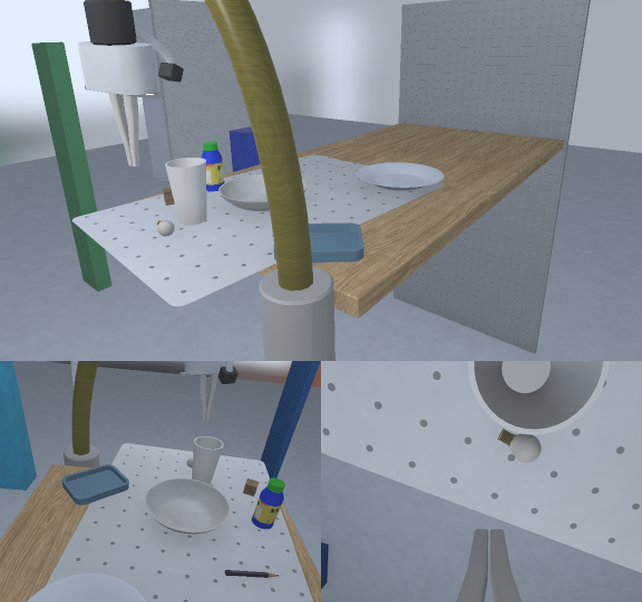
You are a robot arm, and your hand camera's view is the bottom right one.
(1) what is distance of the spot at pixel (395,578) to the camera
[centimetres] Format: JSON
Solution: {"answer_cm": 139.5}
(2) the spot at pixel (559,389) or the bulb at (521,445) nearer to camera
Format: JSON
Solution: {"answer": "spot at pixel (559,389)"}
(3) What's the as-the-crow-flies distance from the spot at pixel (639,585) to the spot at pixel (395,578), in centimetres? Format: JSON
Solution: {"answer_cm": 124.8}
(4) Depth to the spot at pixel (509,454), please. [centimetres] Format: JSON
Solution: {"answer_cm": 24.9}
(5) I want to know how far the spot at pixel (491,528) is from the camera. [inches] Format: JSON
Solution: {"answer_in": 47.4}
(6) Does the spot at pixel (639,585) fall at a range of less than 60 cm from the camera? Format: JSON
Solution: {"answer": false}
